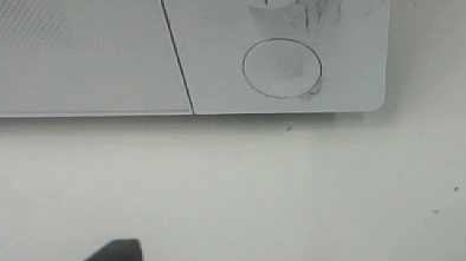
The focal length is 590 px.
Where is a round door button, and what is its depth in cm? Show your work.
Position in the image: (282, 67)
Opposite edges: (244, 68), (321, 68)
Size in the image = 321 − 244 = 77 px
True size ≈ 3.4 cm
Depth = focal length × true size / size in the image = 590 × 3.4 / 77 = 26.1 cm
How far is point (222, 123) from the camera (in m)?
0.304
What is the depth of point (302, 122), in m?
0.303
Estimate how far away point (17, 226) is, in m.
0.266
